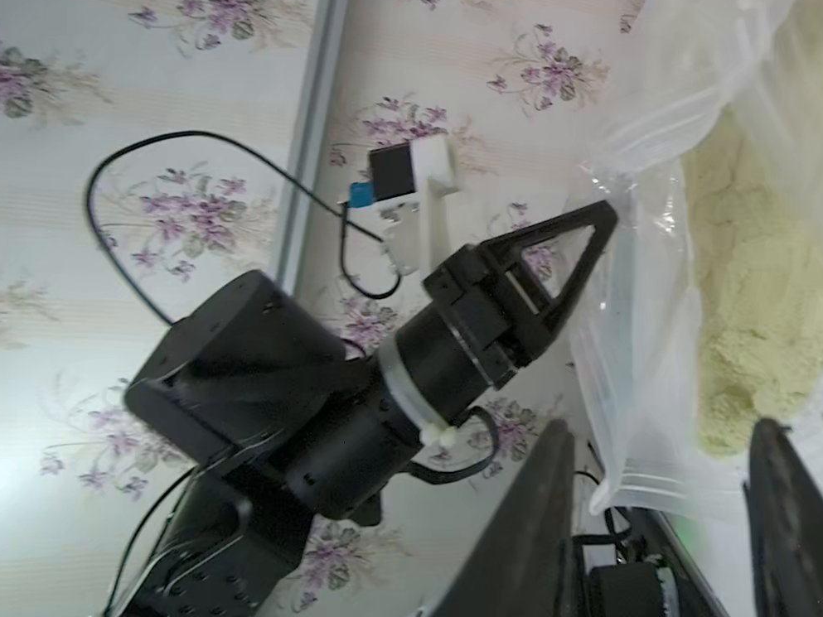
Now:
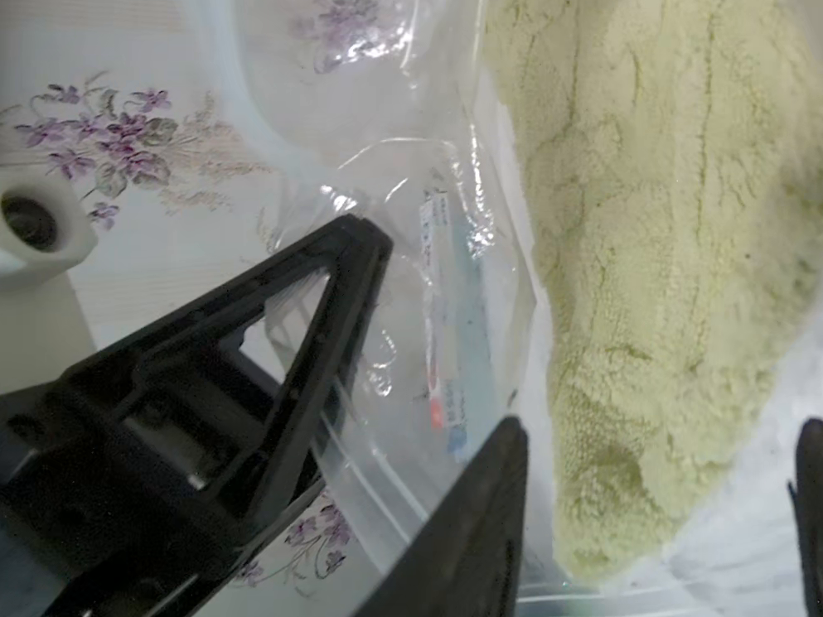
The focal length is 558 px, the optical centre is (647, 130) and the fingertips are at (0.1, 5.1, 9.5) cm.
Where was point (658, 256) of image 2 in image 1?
[781, 279]
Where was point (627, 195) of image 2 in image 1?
[764, 238]
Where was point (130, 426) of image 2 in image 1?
[508, 276]
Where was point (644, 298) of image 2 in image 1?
[767, 303]
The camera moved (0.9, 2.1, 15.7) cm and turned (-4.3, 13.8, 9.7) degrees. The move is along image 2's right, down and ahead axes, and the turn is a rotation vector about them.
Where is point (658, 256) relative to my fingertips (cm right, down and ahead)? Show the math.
In image 1: (781, 279)
Lens distortion: small, but non-square pixels can throw off triangulation
Estimated depth ≈ 16.8 cm
Right of the camera ≈ 0.3 cm
Down from the camera ≈ 3.5 cm
From the fingertips = (right, down, depth) - fingertips = (0.3, 3.5, 16.8) - (0.1, 5.1, 9.5) = (0.2, -1.6, 7.3) cm
Is that point where the fingertips would close? no
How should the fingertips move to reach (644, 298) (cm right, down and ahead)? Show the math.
In image 1: (767, 303)
Lens distortion: small, but non-square pixels can throw off triangulation
Estimated depth ≈ 17.2 cm
Right of the camera ≈ -0.1 cm
Down from the camera ≈ 4.8 cm
From the fingertips = (right, down, depth) - fingertips = (-0.1, 4.8, 17.2) - (0.1, 5.1, 9.5) = (-0.2, -0.3, 7.7) cm
Is that point where the fingertips would close? no
